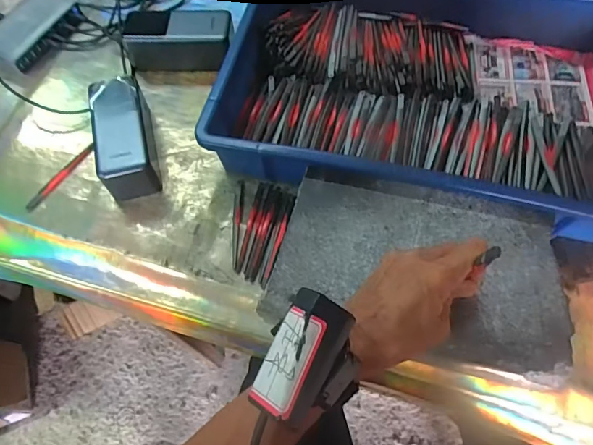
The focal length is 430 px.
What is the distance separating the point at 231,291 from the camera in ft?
1.403

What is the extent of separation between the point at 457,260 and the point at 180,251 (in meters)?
0.275

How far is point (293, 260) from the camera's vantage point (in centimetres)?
37.8

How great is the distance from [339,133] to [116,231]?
25.8 centimetres

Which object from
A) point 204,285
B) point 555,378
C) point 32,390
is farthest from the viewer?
point 32,390

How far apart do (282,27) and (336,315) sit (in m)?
0.377

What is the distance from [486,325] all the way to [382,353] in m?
0.128

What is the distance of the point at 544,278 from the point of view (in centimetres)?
36.7

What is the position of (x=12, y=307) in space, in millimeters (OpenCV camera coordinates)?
(-600, 179, 903)

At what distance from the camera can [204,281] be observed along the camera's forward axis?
429 millimetres

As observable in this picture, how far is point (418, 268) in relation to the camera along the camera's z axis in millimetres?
277

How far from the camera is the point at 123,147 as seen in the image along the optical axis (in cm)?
44.2

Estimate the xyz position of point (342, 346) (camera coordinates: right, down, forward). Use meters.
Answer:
(0.026, 0.070, 0.243)

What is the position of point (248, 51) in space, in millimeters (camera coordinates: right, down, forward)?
(-54, -193, 491)

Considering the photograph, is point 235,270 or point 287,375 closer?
point 287,375

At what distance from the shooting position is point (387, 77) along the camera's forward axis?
1.591 feet

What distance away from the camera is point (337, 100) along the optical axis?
1.590ft

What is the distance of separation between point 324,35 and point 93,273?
371 mm

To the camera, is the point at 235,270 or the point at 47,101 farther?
the point at 47,101

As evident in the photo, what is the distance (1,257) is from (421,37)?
1.753 ft

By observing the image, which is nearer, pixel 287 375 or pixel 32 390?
pixel 287 375

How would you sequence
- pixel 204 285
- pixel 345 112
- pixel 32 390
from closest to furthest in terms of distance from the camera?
pixel 204 285 < pixel 345 112 < pixel 32 390

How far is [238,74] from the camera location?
472mm
